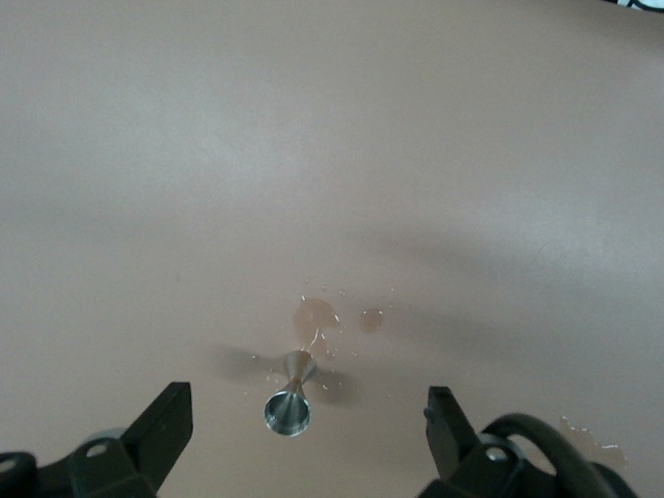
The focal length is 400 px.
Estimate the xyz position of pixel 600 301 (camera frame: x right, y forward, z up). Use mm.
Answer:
(332, 499, -60)

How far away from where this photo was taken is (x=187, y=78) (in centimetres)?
46.7

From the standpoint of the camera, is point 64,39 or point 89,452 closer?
point 89,452

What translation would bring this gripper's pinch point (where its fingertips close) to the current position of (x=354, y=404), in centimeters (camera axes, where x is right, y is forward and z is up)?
(3.5, 36.0, -13.5)

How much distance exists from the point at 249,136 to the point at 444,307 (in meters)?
0.317

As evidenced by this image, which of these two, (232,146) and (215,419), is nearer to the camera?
(232,146)

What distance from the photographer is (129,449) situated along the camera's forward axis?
0.372ft

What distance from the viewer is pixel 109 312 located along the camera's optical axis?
0.511 metres

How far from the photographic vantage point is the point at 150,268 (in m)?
0.502

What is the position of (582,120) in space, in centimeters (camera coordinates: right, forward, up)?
(29.0, 46.8, 15.5)

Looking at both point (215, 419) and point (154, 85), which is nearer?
point (154, 85)

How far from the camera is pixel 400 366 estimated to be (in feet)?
1.691

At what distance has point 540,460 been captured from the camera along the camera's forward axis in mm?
532

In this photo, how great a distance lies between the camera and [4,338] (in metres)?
0.519

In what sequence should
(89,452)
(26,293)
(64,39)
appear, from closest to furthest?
(89,452) < (64,39) < (26,293)

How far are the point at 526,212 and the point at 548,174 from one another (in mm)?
50

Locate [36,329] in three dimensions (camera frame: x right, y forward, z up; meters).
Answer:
(-0.387, 0.516, -0.099)

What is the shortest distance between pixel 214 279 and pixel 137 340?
132 mm

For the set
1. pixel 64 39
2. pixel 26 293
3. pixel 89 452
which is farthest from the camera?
pixel 26 293

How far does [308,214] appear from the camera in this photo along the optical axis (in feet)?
1.601

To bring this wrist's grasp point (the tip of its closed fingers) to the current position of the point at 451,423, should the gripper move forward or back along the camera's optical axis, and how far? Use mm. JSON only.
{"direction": "back", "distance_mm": 43}

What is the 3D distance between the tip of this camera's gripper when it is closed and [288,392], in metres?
0.261

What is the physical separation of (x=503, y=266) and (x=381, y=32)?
0.312m

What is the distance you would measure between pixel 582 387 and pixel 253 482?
1.488ft

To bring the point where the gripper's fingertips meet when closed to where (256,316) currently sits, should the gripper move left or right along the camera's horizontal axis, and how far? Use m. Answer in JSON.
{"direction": "left", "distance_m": 0.089}

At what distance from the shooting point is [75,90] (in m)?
0.472

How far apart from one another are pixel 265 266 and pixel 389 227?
160mm
